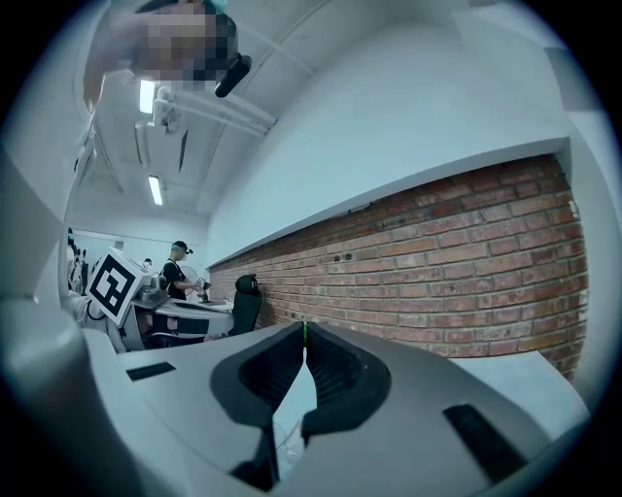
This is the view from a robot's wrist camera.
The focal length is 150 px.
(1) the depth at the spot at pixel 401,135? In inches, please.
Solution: Estimated at 17.0 inches.
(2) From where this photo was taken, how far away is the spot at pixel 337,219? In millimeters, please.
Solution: That's 792 millimeters.
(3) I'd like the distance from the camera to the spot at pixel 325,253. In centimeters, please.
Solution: Depth: 83.0 centimeters.
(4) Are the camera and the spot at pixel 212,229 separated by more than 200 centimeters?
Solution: Yes
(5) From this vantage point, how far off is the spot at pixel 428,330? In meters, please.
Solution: Close to 0.420 meters.
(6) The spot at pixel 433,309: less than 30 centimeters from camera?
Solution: No
